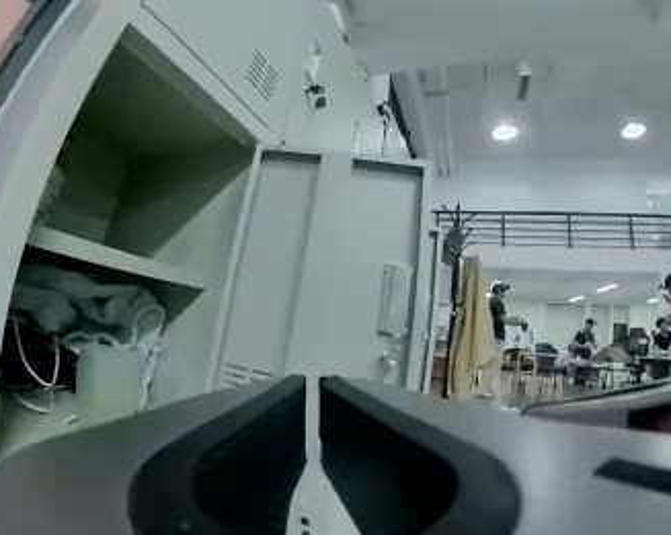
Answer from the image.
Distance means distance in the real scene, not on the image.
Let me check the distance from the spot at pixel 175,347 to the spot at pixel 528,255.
approx. 703.4 centimetres
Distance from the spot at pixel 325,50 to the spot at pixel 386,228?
approx. 47.9 centimetres
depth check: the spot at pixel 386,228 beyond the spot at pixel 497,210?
no
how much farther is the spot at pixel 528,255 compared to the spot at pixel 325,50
approx. 542.7 centimetres
